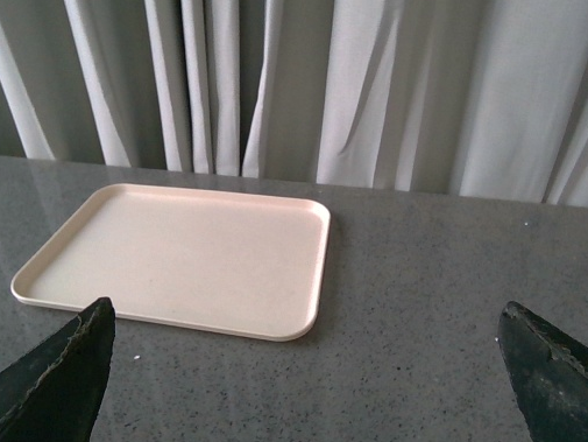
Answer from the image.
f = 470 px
- Find the distance between the surface at x=225, y=35 and the tray at x=176, y=257.
- Approx. 26.2 cm
- Work out how far the tray at x=176, y=257 is from the camera's viewpoint.
- Approx. 50.3 cm
- For this image, is the camera closer to the surface at x=280, y=118 or not, when compared with the surface at x=153, y=344?
- No
